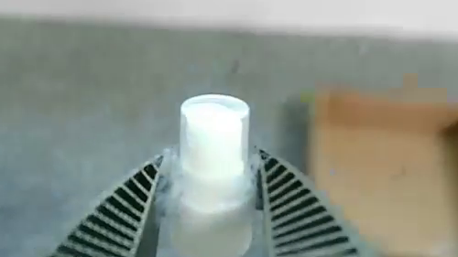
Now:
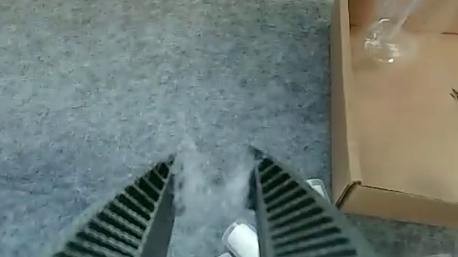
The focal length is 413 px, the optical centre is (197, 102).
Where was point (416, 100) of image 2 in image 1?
[370, 174]
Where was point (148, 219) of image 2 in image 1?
on the gripper
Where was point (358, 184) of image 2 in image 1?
hidden
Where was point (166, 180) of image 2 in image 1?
on the gripper
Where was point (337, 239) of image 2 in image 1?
on the gripper
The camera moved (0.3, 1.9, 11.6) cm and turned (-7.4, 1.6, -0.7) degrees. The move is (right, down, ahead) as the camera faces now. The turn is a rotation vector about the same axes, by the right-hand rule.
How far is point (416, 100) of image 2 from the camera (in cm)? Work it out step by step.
Match in image 1: (370, 174)
Lens distortion: small
Without the rotation = (370, 174) rotated by (7.4, -1.6, 0.7) degrees = (354, 121)
Shift in x = 354 − 416 = -62 px
Pixels from centre = 354 − 197 = 157 px
Depth = (focal length × move right − pixels from centre × move ahead) / shift = (413 × 0.3 − 157 × 11.6) / (-62) = (123.9 − 1821.2) / (-62) = -1697.3 / (-62) = 27.4 cm
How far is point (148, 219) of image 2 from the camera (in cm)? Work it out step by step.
Match in image 1: it moves with the camera, so can't triangulate
Depth by eye ≈ 10.5 cm
